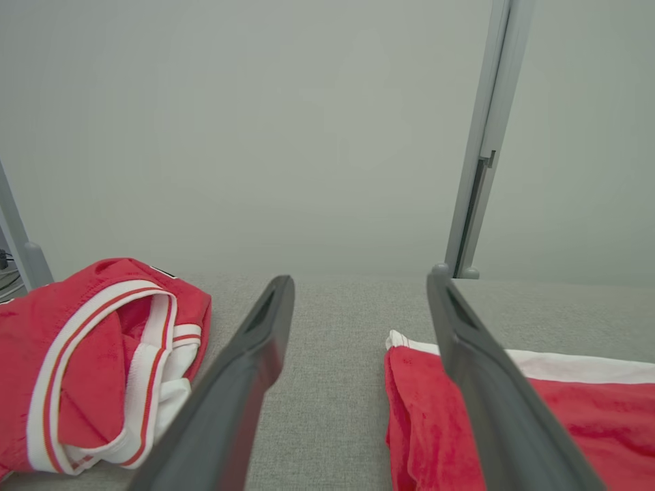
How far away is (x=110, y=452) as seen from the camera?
0.616 ft

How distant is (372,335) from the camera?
326 millimetres

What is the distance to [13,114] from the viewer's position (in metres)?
0.717

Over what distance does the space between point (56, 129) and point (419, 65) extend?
0.722 meters

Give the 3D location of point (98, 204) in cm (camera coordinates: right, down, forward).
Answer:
(-49.5, -8.9, 78.5)

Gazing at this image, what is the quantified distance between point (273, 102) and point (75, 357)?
1.827 feet

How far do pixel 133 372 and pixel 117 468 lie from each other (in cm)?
5.9

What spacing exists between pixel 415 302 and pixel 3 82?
0.875 m

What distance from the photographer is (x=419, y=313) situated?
363 mm

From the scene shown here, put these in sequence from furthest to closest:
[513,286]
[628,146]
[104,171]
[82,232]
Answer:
[82,232] → [104,171] → [628,146] → [513,286]

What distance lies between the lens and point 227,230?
2.573 feet

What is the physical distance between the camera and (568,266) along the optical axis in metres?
0.721

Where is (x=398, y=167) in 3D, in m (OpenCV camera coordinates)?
(0.148, -0.161, 0.686)

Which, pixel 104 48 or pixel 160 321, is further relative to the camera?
pixel 104 48

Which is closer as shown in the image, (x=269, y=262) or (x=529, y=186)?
(x=529, y=186)

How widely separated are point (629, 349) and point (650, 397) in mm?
127

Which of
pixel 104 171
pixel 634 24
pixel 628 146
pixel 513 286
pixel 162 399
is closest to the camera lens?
pixel 162 399

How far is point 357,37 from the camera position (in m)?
0.602

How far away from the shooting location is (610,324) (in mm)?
338

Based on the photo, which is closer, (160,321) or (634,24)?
(160,321)

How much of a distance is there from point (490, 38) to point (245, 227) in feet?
2.005

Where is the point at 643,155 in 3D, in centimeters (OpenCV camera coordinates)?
(64.3, -18.8, 60.2)

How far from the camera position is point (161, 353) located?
0.242 m
